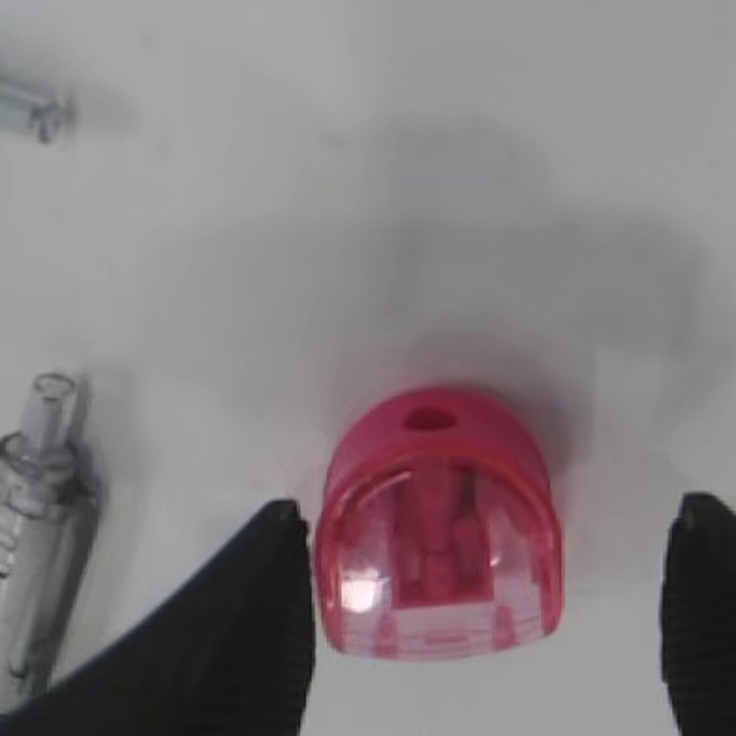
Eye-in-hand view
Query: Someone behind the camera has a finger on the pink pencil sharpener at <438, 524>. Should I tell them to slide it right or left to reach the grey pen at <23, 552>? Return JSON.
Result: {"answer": "left"}
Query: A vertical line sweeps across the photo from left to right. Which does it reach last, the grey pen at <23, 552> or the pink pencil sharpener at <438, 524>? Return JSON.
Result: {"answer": "the pink pencil sharpener"}
